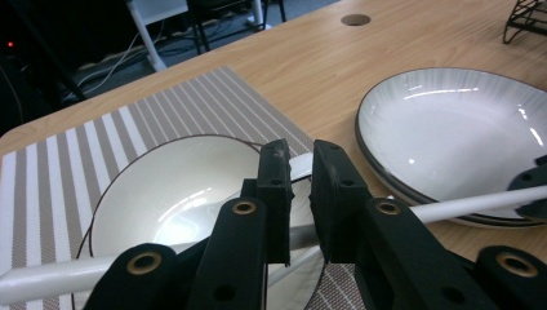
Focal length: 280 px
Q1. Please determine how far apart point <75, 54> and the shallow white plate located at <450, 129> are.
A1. 211.7cm

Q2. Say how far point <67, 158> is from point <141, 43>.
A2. 183.7cm

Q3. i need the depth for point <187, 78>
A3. 41.0cm

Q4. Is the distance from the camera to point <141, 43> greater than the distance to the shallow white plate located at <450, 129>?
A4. Yes

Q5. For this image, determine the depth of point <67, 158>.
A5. 31.9cm

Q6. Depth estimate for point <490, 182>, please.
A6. 22.7cm

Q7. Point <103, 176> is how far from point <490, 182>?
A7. 36.3cm

